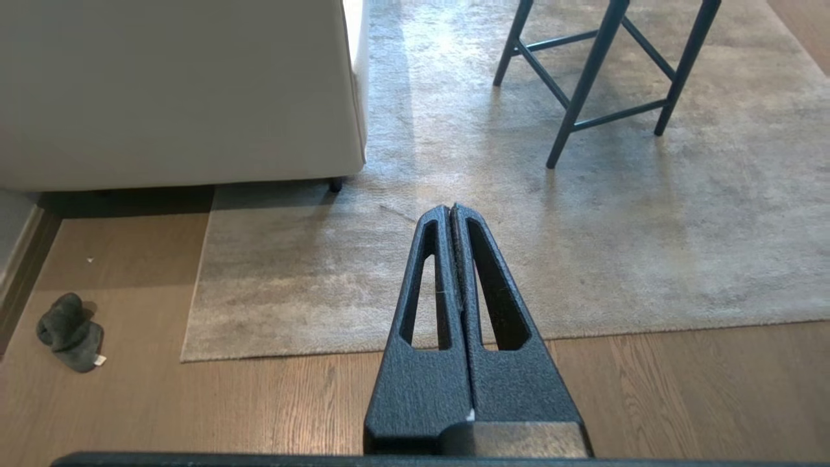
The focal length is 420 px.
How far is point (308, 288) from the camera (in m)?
1.018
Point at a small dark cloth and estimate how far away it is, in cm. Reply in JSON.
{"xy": [70, 333], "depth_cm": 93.3}
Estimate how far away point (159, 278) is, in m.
1.038
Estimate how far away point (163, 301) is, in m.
1.011
